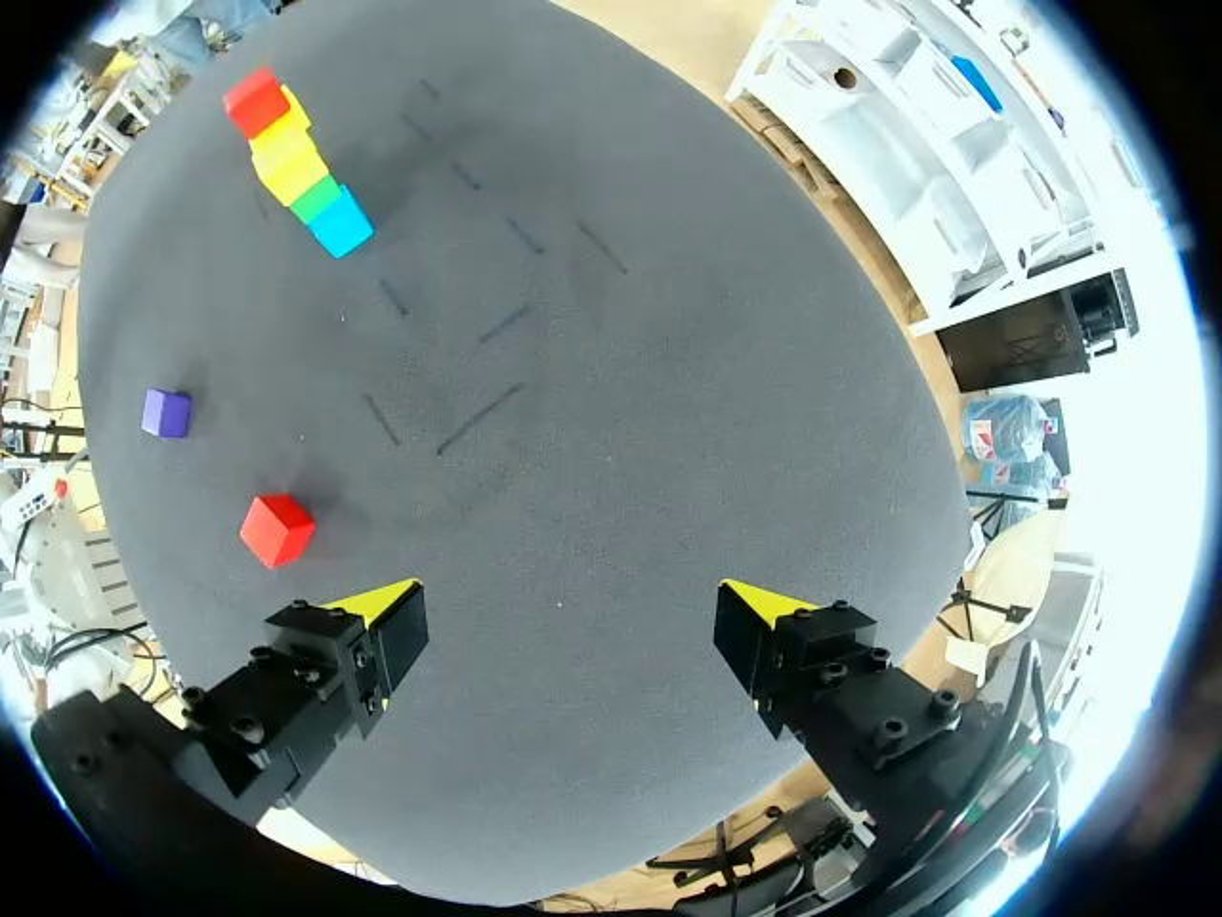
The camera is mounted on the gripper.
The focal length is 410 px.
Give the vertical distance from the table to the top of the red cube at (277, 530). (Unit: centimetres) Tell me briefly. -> Its top is 3.3 centimetres up.
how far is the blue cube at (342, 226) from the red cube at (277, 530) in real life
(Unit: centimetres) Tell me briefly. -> Close to 17.8 centimetres.
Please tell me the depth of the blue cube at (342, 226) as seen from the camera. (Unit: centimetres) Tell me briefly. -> I'd estimate 18.2 centimetres.
